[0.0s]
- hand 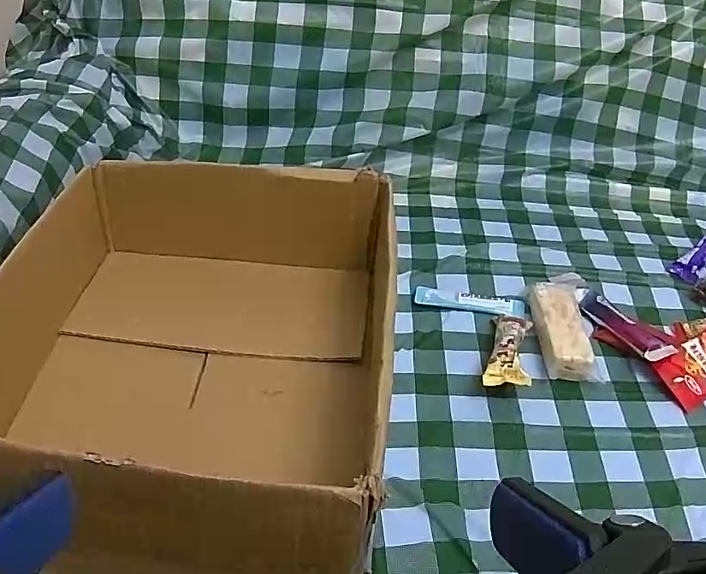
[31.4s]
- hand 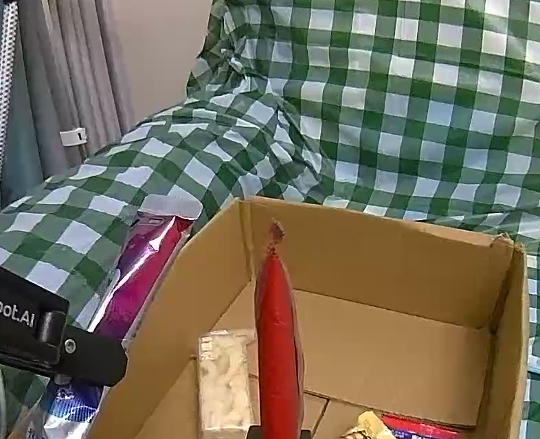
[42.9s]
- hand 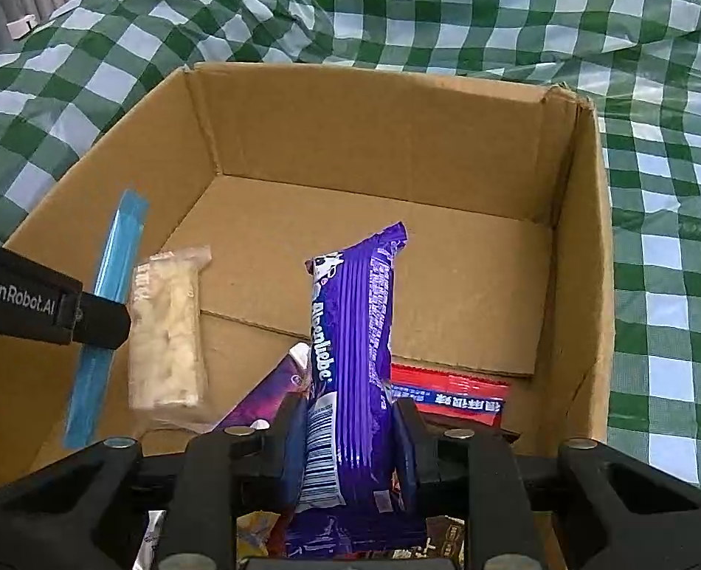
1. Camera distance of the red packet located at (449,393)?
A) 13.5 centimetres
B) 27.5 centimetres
B
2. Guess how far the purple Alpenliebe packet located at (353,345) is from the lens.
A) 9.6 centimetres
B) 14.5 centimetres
B
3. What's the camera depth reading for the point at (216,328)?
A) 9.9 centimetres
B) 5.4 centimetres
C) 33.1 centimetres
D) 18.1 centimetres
C
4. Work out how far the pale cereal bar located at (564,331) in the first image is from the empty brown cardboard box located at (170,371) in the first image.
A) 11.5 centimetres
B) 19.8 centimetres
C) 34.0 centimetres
C
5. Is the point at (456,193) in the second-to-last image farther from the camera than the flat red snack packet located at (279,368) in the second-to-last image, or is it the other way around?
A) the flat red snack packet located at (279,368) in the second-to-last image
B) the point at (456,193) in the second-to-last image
B
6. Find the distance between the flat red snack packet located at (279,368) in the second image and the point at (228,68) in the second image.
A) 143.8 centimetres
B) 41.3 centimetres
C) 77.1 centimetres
C
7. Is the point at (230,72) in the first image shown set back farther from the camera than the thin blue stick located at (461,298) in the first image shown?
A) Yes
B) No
A
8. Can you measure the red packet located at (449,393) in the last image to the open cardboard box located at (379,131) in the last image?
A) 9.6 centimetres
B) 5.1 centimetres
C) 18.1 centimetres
C
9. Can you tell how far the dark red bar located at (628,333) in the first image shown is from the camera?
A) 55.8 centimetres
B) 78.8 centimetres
A
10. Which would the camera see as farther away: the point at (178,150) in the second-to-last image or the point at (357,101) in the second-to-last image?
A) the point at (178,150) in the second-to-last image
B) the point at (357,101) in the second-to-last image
B
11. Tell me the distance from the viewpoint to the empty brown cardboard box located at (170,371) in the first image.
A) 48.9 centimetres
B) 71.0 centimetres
A
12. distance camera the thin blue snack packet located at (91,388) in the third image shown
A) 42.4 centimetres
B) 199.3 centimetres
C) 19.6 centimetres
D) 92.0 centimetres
C
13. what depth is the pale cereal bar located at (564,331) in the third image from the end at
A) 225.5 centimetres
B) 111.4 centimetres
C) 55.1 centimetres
C
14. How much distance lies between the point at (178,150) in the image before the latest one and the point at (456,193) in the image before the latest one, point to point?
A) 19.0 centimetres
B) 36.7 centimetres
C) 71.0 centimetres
B
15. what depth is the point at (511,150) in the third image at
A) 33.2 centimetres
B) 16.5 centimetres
A
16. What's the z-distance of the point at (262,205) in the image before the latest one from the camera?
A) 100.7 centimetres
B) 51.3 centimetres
B
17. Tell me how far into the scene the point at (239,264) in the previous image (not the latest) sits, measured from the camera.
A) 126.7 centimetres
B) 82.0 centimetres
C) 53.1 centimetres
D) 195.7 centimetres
C
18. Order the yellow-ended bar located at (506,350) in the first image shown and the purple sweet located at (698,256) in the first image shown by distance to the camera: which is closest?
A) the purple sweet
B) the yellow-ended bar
B
